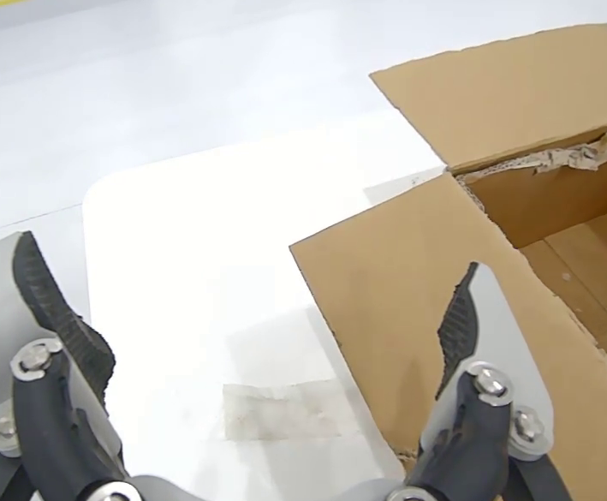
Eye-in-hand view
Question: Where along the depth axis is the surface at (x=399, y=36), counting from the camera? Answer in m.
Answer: 1.9

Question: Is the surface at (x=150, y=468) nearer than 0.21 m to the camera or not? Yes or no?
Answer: no

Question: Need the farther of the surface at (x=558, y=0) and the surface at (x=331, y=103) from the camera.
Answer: surface at (x=558, y=0)

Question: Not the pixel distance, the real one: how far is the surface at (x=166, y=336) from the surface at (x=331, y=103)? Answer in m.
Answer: 1.4

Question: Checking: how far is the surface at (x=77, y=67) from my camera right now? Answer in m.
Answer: 1.7

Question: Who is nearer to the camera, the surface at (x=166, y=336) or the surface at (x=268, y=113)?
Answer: surface at (x=166, y=336)

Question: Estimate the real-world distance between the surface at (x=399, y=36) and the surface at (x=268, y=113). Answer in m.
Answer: 0.8

